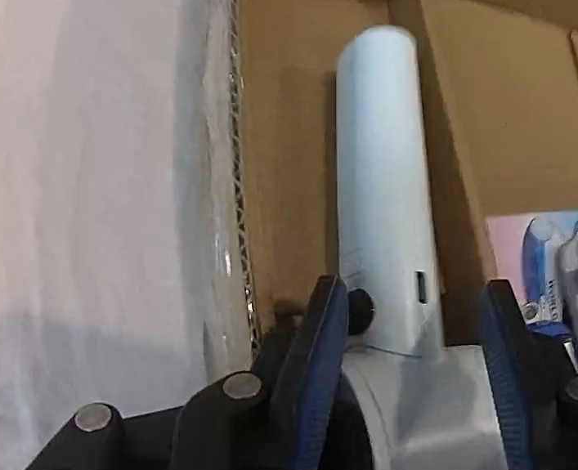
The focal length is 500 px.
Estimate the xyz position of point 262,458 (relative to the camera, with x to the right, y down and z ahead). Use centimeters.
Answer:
(-0.6, 3.3, 7.0)

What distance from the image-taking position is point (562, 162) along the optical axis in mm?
274

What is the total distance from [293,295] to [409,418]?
6.6cm

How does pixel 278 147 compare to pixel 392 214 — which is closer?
pixel 392 214

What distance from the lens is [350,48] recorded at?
159 millimetres

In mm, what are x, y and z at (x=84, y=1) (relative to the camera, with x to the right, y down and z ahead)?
(-107, -107, 215)

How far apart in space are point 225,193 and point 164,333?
0.299 ft

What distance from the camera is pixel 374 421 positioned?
0.102 meters

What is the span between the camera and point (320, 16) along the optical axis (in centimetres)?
18.6

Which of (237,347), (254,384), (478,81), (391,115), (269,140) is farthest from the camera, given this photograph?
(478,81)

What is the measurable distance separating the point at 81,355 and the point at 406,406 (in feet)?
0.430

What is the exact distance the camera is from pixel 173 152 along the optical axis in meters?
0.214

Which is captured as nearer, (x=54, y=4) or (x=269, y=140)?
(x=269, y=140)

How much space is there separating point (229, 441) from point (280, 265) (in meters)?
0.094

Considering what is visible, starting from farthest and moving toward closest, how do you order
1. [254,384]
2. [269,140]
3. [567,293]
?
[567,293] > [269,140] > [254,384]

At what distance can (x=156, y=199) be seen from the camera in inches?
8.12

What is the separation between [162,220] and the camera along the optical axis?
0.205 meters

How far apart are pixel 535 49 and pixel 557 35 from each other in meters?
0.035

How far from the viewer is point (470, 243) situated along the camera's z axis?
15.9 centimetres

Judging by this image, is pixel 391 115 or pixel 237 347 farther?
pixel 391 115

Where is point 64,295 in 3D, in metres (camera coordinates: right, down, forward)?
(-0.090, 0.026, 0.185)

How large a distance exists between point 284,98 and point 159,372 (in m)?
0.114

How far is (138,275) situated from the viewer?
197 mm
